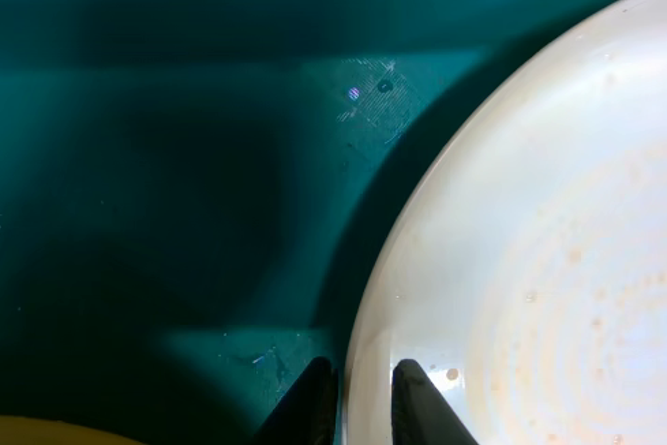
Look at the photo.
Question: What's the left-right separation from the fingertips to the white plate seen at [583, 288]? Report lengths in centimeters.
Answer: 5.7cm to the right.

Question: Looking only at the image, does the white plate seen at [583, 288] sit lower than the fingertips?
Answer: No.

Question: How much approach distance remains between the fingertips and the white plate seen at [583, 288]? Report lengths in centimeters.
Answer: 2.4cm.

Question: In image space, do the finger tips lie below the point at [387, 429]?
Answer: No.

